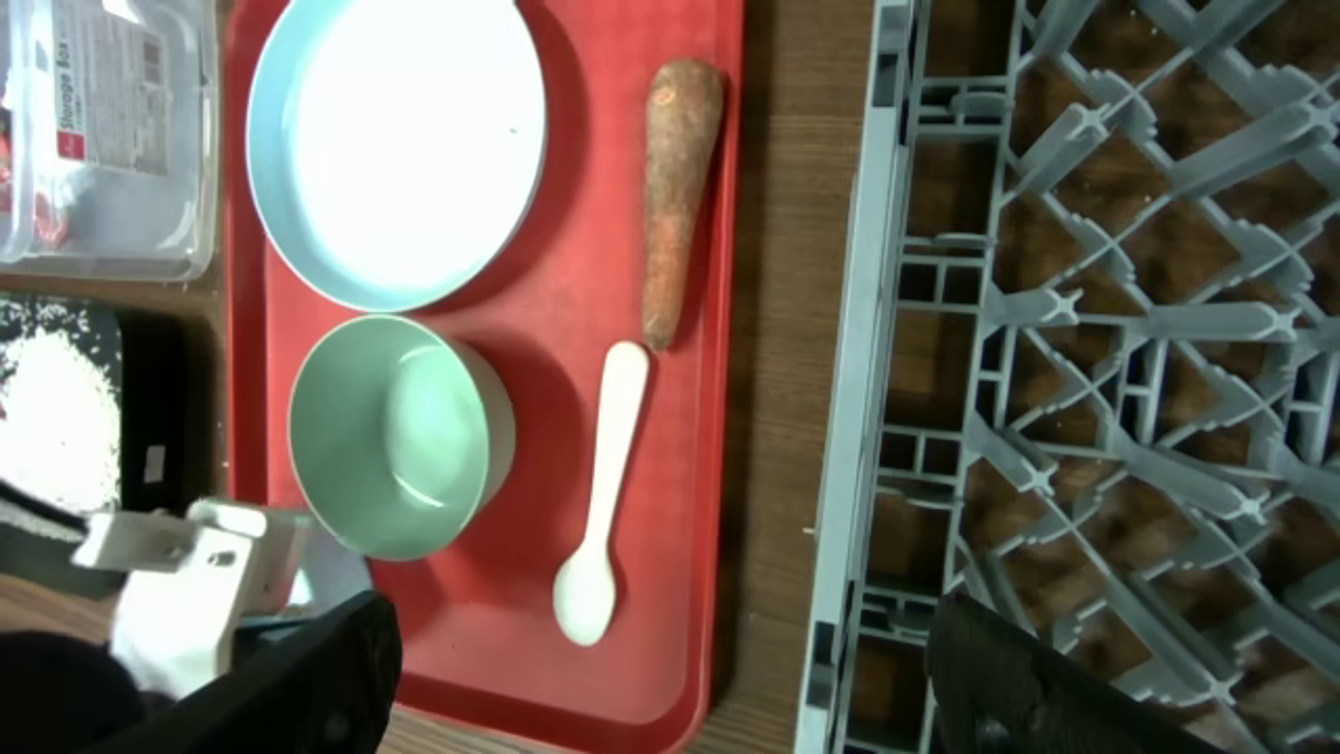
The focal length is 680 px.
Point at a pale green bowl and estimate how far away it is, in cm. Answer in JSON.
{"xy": [400, 445], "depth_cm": 38.0}
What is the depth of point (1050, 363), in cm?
27.1
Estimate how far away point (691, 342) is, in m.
0.325
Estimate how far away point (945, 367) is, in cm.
29.1
